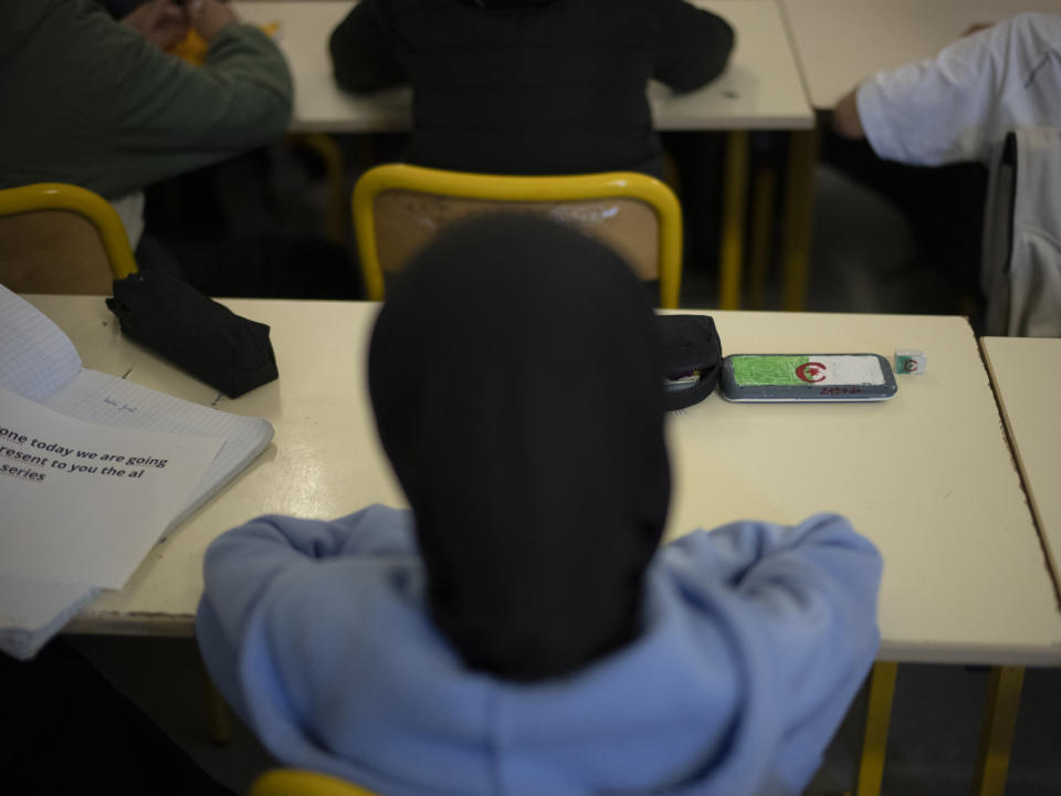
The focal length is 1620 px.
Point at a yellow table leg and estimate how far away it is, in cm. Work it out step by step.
Location: (799, 218)
Endpoints: (792, 309), (804, 132)
Apparent span = √((804 - 792)² + (309 - 132)²) = 177 px
Actual span ≈ 28.3 cm
Distance from the camera = focal length × actual span / apparent span = 1620 × 28.3 / 177 = 259.0 cm
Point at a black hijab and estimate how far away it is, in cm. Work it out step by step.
Location: (525, 440)
Endpoints: (499, 218), (552, 676)
Apparent span = √((552 - 499)² + (676 - 218)²) = 461 px
Actual span ≈ 31.4 cm
Distance from the camera = focal length × actual span / apparent span = 1620 × 31.4 / 461 = 110.3 cm
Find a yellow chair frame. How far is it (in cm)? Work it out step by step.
Location: (522, 197)
Endpoints: (354, 199), (681, 217)
Apparent span = √((681 - 354)² + (217 - 199)²) = 327 px
Actual span ≈ 37.5 cm
Distance from the camera = focal length × actual span / apparent span = 1620 × 37.5 / 327 = 185.8 cm
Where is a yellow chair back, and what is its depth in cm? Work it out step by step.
Location: (564, 199)
Endpoints: (354, 208), (681, 221)
Apparent span = √((681 - 354)² + (221 - 208)²) = 327 px
Actual span ≈ 38.1 cm
Distance from the camera = focal length × actual span / apparent span = 1620 × 38.1 / 327 = 188.8 cm
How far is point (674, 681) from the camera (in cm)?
115.2
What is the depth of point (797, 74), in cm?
227.2
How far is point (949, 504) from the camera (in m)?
1.483
